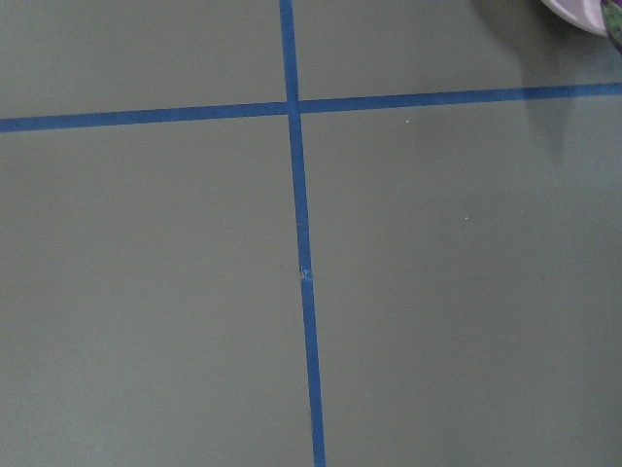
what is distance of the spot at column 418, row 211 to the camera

377 millimeters

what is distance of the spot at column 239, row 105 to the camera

354 millimeters

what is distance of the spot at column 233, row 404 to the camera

374 millimeters

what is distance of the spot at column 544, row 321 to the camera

398 millimeters

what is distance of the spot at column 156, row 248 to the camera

357 millimeters

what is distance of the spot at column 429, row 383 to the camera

391 millimeters

